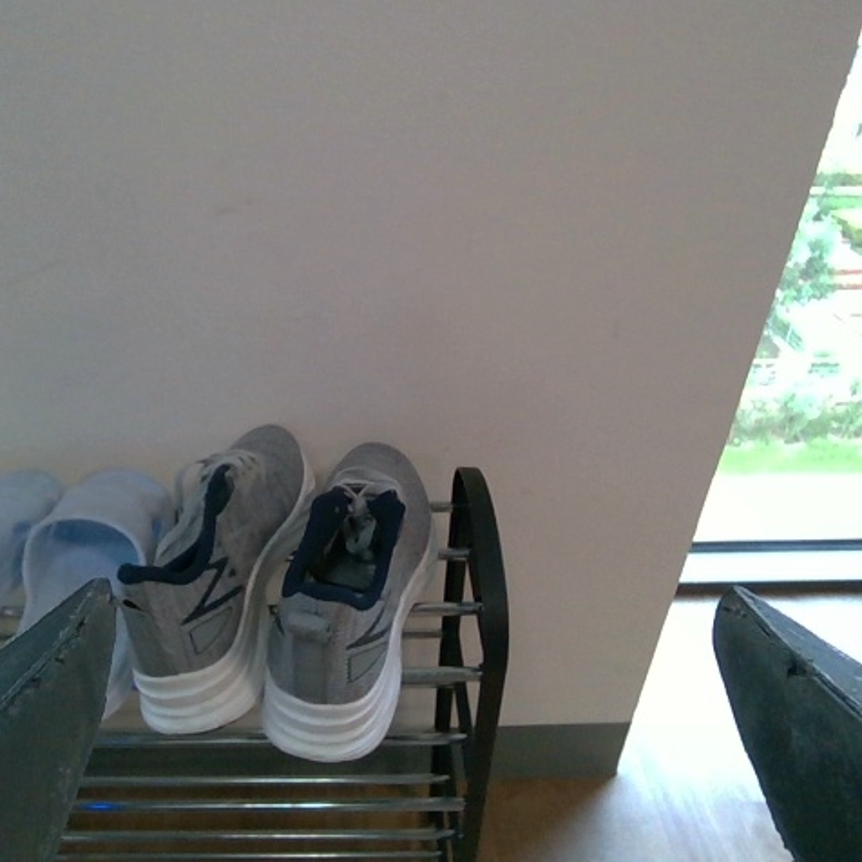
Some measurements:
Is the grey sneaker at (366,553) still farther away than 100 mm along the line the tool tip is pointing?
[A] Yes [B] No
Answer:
A
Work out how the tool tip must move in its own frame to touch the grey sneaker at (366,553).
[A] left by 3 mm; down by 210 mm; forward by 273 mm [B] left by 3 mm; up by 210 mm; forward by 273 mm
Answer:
A
